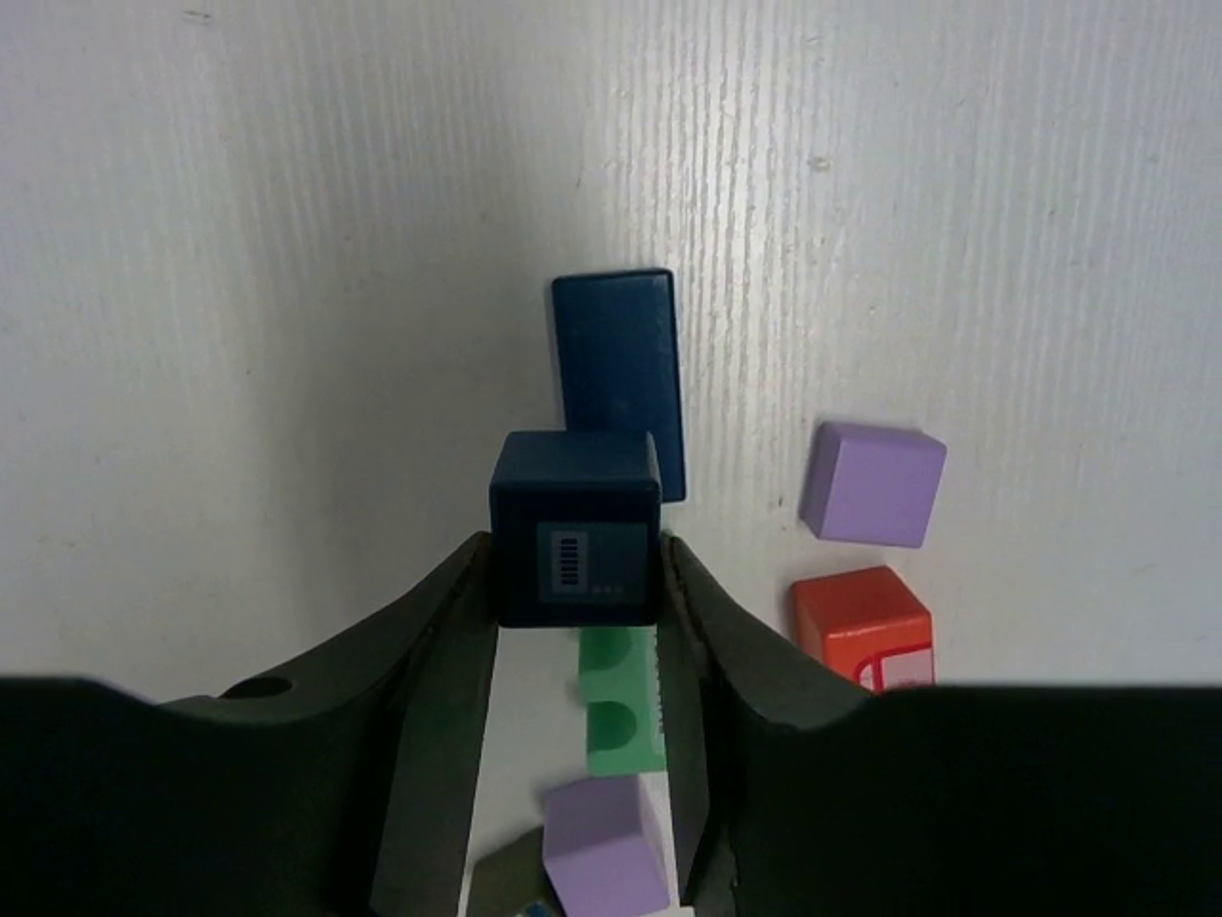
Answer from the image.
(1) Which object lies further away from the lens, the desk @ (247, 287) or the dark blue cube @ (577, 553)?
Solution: The desk.
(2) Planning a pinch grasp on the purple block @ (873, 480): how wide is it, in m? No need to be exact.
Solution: 0.03 m.
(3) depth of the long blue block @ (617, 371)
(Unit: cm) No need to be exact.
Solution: 19 cm.
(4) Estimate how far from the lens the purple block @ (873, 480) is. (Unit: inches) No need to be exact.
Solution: 8 in.
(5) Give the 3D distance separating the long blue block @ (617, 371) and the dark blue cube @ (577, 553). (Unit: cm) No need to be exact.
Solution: 7 cm.
